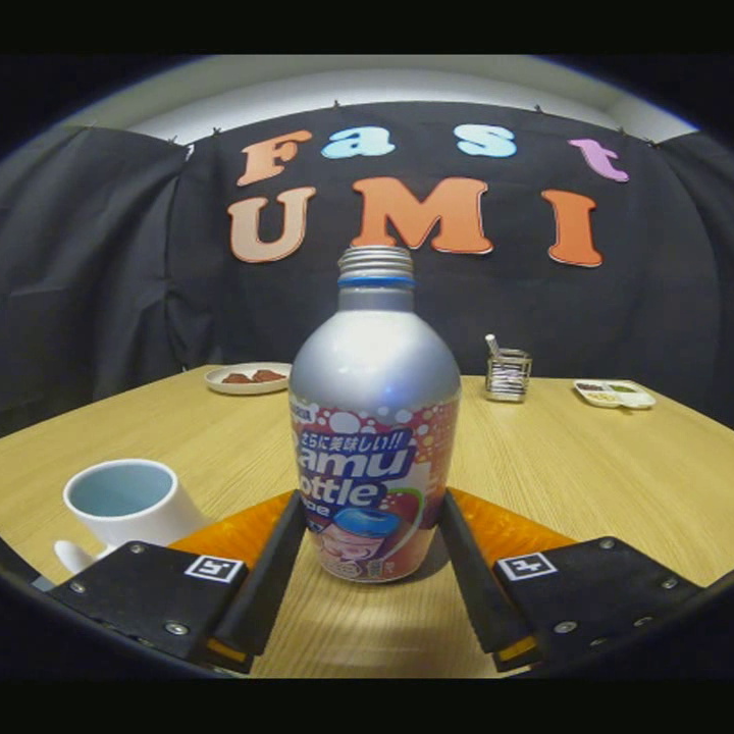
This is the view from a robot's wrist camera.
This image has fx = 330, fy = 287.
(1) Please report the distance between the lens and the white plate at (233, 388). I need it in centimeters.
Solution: 61.3 cm
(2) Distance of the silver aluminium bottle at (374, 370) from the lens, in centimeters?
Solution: 10.2 cm
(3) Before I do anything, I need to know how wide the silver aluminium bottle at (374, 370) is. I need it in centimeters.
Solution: 5.8 cm
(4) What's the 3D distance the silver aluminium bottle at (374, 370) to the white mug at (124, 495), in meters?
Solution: 0.203 m
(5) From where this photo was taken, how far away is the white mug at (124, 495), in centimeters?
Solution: 17.1 cm
